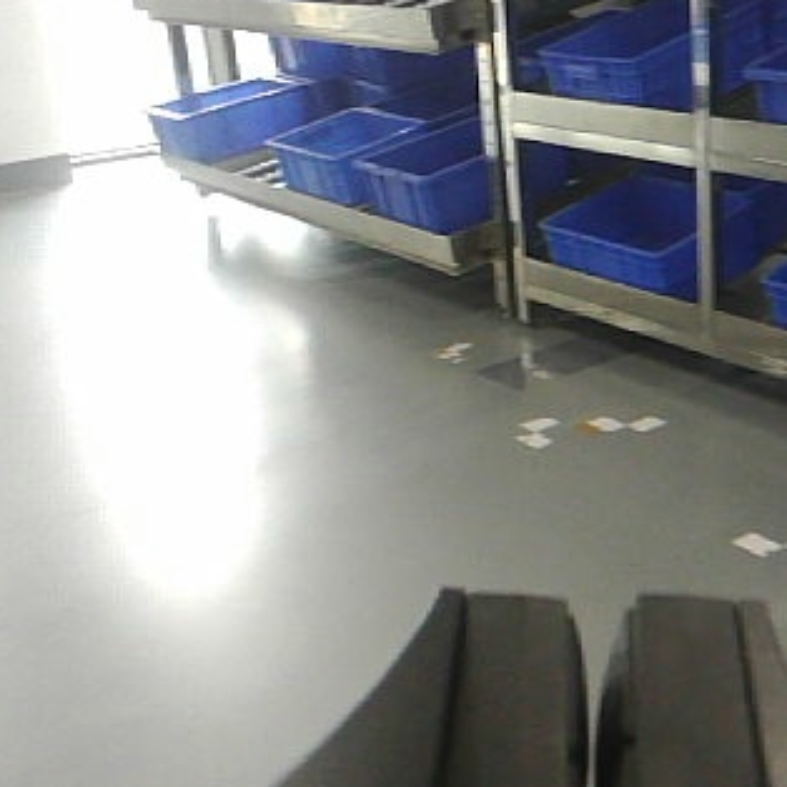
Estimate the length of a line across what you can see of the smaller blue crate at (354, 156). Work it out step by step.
True size ≈ 38.5 cm
Edges: (286, 185), (423, 128)
Apparent size = sqrt((423 - 286)^2 + (185 - 128)^2) = 148 px
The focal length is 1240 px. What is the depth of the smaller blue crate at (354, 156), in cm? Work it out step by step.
Depth = focal length * true size / apparent size = 1240 * 38.5 / 148 = 322.6 cm
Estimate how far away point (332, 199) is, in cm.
310.2
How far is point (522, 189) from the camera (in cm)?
272.5
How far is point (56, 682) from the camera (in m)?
1.729
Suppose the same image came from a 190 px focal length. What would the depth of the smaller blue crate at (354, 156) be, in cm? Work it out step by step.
Depth = focal length * true size / apparent size = 190 * 38.5 / 148 = 49.4 cm
